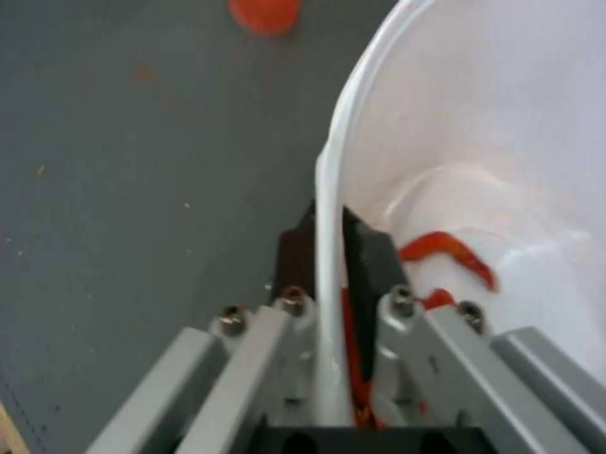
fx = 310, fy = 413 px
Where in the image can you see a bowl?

480,125

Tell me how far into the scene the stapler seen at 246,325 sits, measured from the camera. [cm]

Not in frame

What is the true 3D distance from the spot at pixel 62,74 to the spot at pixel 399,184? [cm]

Around 21 centimeters

